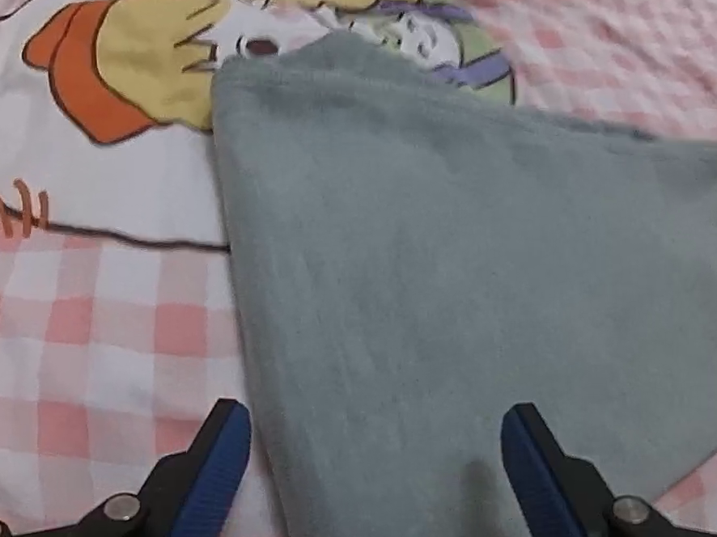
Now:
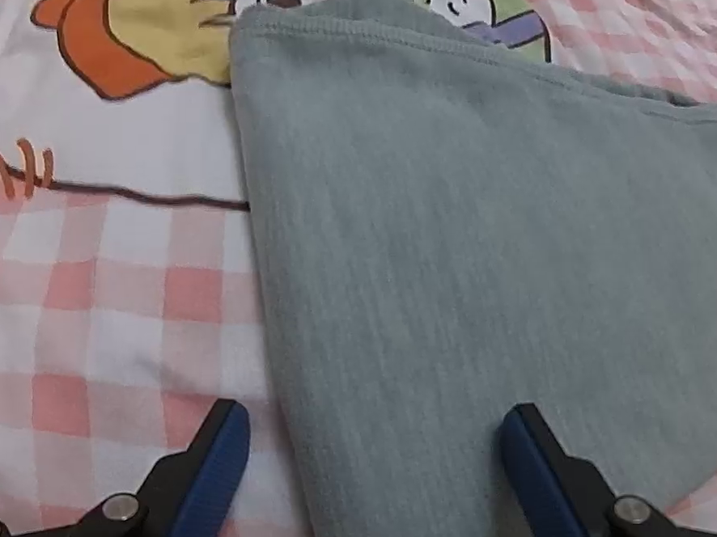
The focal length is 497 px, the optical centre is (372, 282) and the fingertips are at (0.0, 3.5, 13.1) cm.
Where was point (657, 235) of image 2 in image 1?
[609, 270]
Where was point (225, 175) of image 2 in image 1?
[208, 220]
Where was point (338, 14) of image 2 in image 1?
[312, 65]
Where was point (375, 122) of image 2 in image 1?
[346, 170]
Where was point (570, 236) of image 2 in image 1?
[524, 274]
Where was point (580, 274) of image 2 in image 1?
[533, 309]
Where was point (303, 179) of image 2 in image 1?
[278, 226]
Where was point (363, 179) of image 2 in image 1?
[335, 224]
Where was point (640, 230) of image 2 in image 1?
[593, 265]
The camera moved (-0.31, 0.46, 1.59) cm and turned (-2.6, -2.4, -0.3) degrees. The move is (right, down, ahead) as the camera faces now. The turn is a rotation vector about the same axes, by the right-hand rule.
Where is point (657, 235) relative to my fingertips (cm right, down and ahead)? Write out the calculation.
Same point in image 1: (609, 270)
Lens distortion: too large to triangulate
Depth ≈ 16.5 cm
Right of the camera ≈ 10.8 cm
Down from the camera ≈ -1.8 cm
Offset = (right, down, depth) - fingertips = (10.8, -1.8, 16.5) - (0.0, 3.5, 13.1) = (10.8, -5.3, 3.4) cm
Would the fingertips close on that exact spot? no
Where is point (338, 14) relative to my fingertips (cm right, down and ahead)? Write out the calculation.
Same point in image 1: (312, 65)
Lens distortion: too large to triangulate
Depth ≈ 17.3 cm
Right of the camera ≈ -1.3 cm
Down from the camera ≈ -10.4 cm
Offset = (right, down, depth) - fingertips = (-1.3, -10.4, 17.3) - (0.0, 3.5, 13.1) = (-1.3, -13.9, 4.2) cm
Would the fingertips close on that exact spot? no
